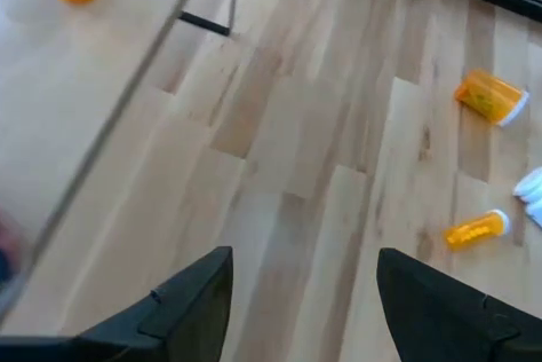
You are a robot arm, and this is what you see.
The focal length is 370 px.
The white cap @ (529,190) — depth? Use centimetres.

about 39.4 centimetres

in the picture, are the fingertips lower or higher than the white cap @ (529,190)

lower

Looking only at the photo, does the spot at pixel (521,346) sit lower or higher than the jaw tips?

lower

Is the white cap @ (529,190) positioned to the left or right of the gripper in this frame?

right

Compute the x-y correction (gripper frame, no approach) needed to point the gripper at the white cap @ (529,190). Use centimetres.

right by 25.8 centimetres, down by 6.9 centimetres

